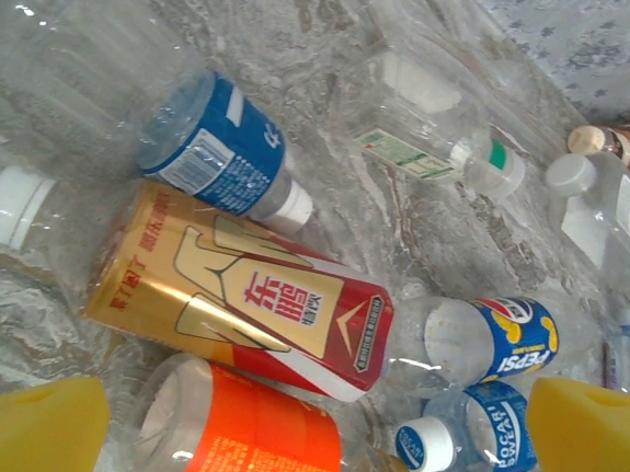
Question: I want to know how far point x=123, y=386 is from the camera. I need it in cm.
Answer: The z-distance from the camera to point x=123, y=386 is 20.6 centimetres.

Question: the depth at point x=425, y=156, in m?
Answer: In camera coordinates, point x=425, y=156 has a depth of 0.287 metres.

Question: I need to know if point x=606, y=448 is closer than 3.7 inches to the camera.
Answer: yes

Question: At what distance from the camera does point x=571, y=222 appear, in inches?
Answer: In this image, the depth of point x=571, y=222 is roughly 17.9 inches.

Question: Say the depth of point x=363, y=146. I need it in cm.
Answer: Looking through the camera, point x=363, y=146 is about 28.7 centimetres away.

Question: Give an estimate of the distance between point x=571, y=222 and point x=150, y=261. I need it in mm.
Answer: The vector from point x=571, y=222 to point x=150, y=261 has a length of 445 millimetres.

